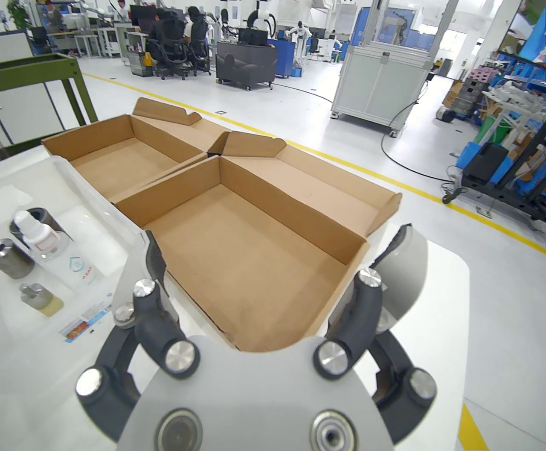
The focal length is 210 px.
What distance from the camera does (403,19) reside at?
2.06 meters

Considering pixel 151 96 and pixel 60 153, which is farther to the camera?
pixel 151 96

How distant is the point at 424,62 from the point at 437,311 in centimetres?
283.0

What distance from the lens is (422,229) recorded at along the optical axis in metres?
1.36

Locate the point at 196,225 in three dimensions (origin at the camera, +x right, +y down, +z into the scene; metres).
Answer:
(-0.126, 0.013, 0.378)

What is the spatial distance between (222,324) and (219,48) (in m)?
4.53

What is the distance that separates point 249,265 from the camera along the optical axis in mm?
331

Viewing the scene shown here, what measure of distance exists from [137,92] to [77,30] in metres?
3.80

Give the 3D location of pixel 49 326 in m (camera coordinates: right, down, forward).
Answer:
(-0.193, 0.097, 0.170)

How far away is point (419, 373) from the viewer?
0.211ft

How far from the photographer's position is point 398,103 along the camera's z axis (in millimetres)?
2292

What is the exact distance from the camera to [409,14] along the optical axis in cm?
232.8

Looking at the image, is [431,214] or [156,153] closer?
[156,153]

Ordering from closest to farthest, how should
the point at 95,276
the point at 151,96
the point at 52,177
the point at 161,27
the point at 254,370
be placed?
the point at 254,370 < the point at 95,276 < the point at 52,177 < the point at 151,96 < the point at 161,27

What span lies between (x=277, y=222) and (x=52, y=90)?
14.951 ft

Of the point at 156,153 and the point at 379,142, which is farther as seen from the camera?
the point at 379,142

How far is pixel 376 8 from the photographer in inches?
79.52

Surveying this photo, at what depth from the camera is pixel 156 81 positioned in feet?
11.72

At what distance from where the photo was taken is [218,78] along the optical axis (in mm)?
3779

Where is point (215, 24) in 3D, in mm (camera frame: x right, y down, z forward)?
(-1004, -3988, 3966)

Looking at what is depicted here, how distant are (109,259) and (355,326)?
0.38 metres

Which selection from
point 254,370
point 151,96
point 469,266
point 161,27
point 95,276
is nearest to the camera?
point 254,370

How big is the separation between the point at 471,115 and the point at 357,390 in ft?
19.28
